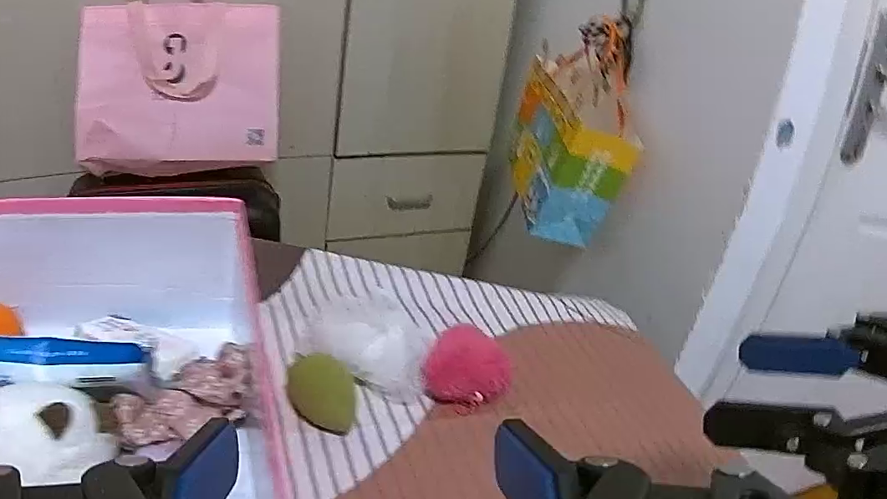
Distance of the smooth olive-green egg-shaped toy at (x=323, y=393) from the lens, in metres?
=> The camera sees the smooth olive-green egg-shaped toy at (x=323, y=393) at a depth of 0.389 metres.
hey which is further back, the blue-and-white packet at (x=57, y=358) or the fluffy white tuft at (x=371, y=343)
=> Of the blue-and-white packet at (x=57, y=358) and the fluffy white tuft at (x=371, y=343), the one farther from the camera is the fluffy white tuft.
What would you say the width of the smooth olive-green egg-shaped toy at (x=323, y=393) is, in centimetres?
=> For the smooth olive-green egg-shaped toy at (x=323, y=393), the width is 4.6 centimetres.
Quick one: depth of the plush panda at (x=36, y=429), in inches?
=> Looking through the camera, the plush panda at (x=36, y=429) is about 10.7 inches away.
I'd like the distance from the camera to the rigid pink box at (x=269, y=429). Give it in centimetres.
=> The rigid pink box at (x=269, y=429) sits 25.3 centimetres from the camera.
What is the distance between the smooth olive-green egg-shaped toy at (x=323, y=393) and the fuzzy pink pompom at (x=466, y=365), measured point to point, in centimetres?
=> The segment joining the smooth olive-green egg-shaped toy at (x=323, y=393) and the fuzzy pink pompom at (x=466, y=365) has a length of 10.2 centimetres.
